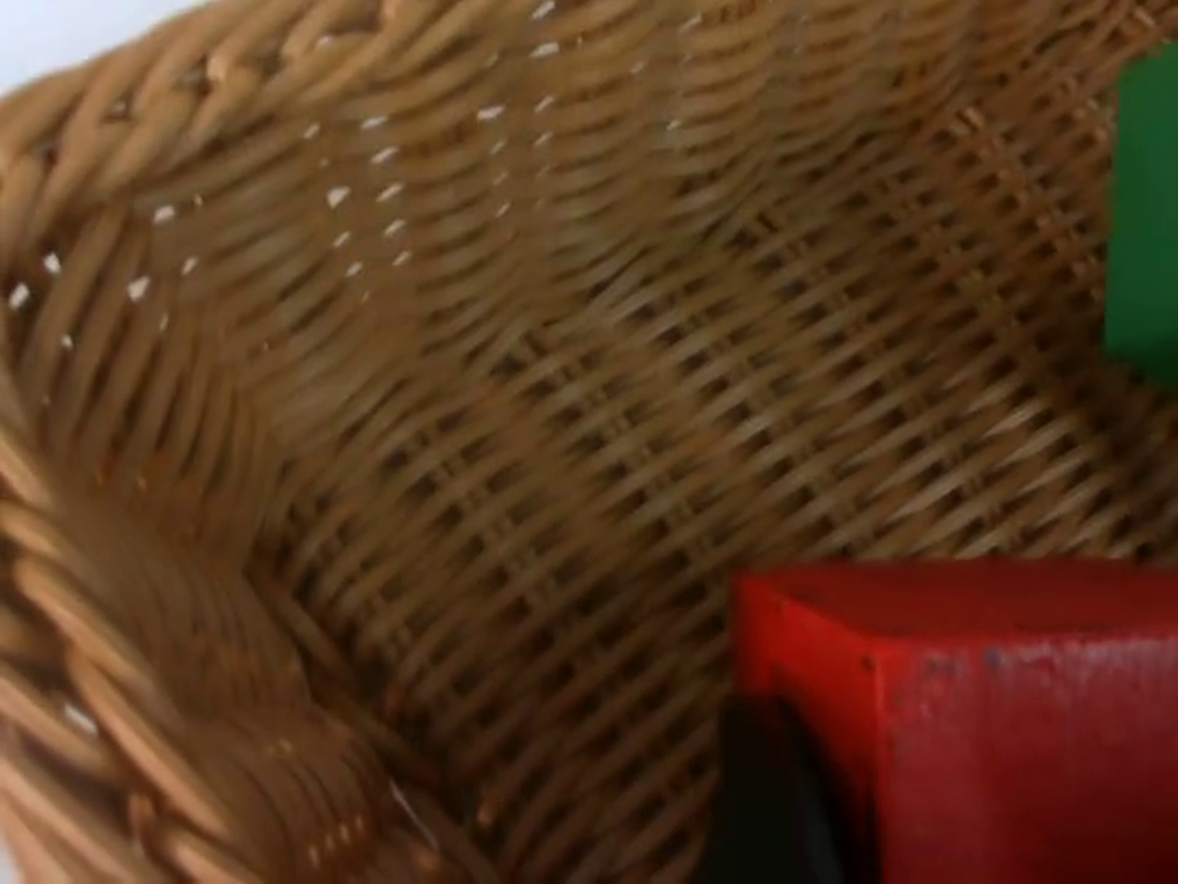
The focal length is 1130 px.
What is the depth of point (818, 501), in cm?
17.6
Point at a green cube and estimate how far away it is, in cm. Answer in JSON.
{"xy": [1145, 210], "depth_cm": 16.0}
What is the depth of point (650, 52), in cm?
14.9
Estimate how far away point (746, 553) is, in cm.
17.0
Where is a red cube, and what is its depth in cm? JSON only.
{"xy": [976, 708], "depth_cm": 9.8}
